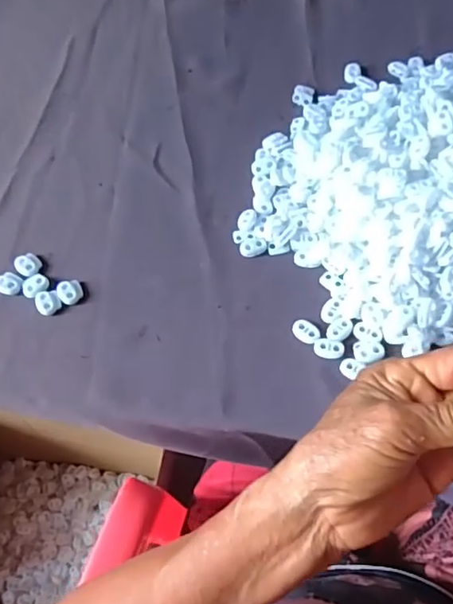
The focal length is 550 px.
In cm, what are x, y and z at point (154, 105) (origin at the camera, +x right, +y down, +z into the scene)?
(-7.1, -18.4, 57.1)

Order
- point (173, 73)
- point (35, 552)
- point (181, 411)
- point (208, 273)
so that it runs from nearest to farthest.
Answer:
point (181, 411) < point (208, 273) < point (173, 73) < point (35, 552)

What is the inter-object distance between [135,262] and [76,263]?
0.168 ft

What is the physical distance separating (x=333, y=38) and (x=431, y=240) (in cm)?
28.8

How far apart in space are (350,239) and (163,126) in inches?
8.71

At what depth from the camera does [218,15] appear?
639 mm

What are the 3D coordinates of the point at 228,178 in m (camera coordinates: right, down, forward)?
(0.001, -0.104, 0.514)

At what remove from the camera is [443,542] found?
0.465 metres

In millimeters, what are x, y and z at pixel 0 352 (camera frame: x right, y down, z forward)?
(-179, 42, 429)

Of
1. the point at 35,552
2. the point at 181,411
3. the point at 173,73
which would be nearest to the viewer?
the point at 181,411

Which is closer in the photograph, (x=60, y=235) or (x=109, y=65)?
(x=60, y=235)

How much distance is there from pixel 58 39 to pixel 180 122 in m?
0.180

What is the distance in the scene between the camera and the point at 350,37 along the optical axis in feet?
2.016

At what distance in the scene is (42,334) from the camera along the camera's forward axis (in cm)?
44.1

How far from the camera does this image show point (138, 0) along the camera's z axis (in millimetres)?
657

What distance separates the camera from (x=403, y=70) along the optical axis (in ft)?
1.898

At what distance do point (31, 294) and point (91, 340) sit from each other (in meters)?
0.068

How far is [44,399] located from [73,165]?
0.234 metres

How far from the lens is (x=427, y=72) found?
0.570 metres

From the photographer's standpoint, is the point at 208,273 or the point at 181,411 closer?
the point at 181,411

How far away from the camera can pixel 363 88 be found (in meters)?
0.564

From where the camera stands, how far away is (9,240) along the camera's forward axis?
1.625 feet

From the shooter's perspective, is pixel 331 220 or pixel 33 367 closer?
pixel 33 367
